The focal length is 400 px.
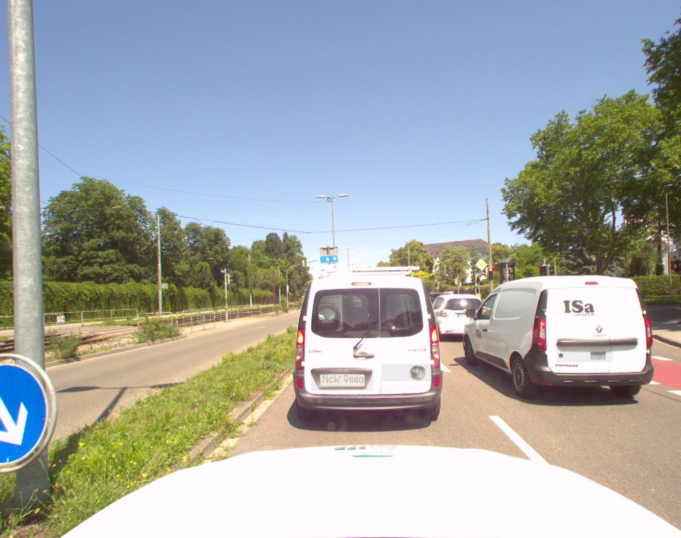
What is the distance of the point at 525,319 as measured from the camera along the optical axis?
18.2ft

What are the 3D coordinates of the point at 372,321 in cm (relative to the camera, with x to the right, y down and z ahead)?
(36, 59, 446)

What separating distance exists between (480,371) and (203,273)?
2126 inches

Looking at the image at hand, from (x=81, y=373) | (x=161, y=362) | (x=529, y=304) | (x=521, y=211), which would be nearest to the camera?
(x=529, y=304)

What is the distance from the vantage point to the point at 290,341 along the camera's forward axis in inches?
441

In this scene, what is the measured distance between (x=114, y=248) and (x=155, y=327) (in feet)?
116

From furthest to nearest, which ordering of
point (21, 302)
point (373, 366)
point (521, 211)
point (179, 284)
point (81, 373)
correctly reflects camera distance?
point (179, 284) → point (521, 211) → point (21, 302) → point (81, 373) → point (373, 366)

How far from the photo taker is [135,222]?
45811mm

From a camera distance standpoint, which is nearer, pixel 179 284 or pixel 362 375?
pixel 362 375

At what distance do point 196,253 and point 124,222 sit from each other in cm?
2670

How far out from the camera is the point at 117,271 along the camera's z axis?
140 ft

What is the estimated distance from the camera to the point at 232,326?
23.8 metres

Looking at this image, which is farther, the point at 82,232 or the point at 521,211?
the point at 82,232

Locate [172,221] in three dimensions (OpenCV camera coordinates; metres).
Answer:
(-18.97, -5.16, 47.06)

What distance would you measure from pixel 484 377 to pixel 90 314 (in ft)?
112

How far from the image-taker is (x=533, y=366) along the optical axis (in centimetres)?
528

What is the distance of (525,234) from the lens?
1783 inches

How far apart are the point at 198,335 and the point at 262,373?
41.9ft

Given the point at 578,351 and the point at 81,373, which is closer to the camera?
the point at 578,351

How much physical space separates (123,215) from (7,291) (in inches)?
696

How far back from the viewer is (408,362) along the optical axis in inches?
174

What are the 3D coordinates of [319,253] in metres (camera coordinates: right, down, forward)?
(-1.31, -0.95, 26.51)

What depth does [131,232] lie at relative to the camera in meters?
42.3
